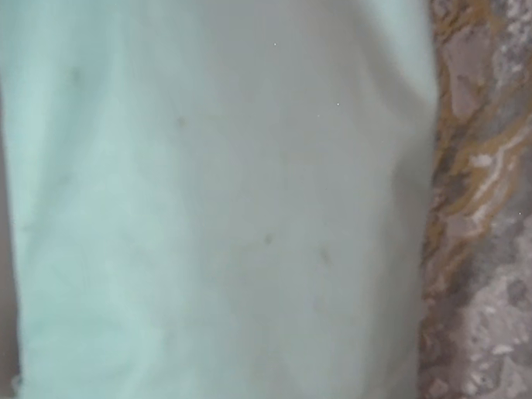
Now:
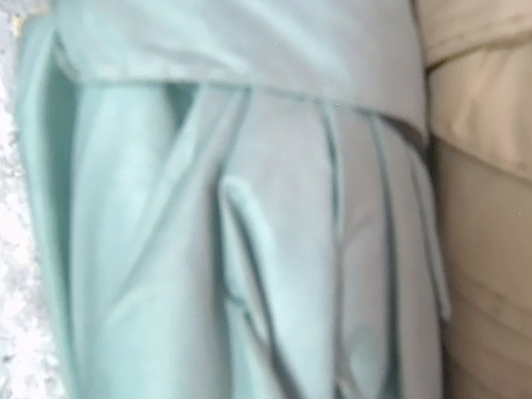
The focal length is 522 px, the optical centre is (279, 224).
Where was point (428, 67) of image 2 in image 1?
out of view
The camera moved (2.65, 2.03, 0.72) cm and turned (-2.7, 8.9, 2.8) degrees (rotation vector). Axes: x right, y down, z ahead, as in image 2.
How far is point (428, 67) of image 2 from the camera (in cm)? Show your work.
Same point in image 1: out of view, so can't triangulate
Depth by eye ≈ 7.7 cm
